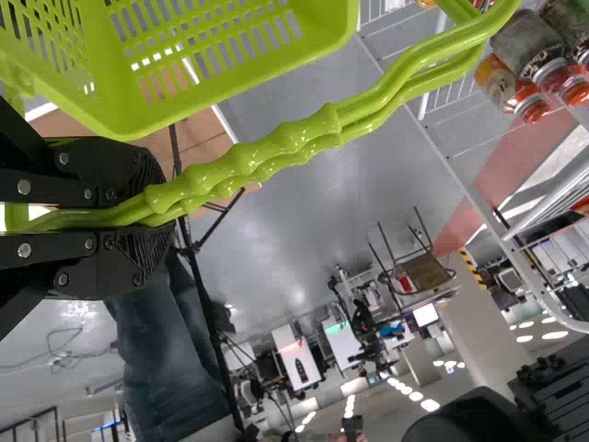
Prompt: The surface at column 237, row 164 — depth? Answer in a sentence.
Response: The range from the camera to the surface at column 237, row 164 is 144 mm.

Prompt: Is the surface at column 213, row 175 further back in the scene than the surface at column 170, row 23? True or false?
Response: false

Prompt: Range to the surface at column 178, row 54? Answer in a sentence.
Response: The distance between the lens and the surface at column 178, row 54 is 347 mm.

Prompt: distance between the surface at column 178, row 54 and the surface at column 193, row 27? Answer in a sentence.
Response: The distance separating the surface at column 178, row 54 and the surface at column 193, row 27 is roughly 30 mm.

Prompt: From the camera, how far is the surface at column 288, row 62? Answer in a sentence.
Response: The depth of the surface at column 288, row 62 is 326 mm.

Prompt: Depth estimate for the surface at column 193, row 27, please. Answer in a sentence.
Response: Judging by eye, the surface at column 193, row 27 is 341 mm from the camera.

Prompt: How far away does the surface at column 165, row 51 sit from the point where this was shot? Answer in a sentence.
Response: The distance between the camera and the surface at column 165, row 51 comes out to 350 mm.

Prompt: Can you measure the surface at column 237, row 164 to the surface at column 213, row 175? Answer in a sentence.
Response: The surface at column 237, row 164 and the surface at column 213, row 175 are 10 mm apart.

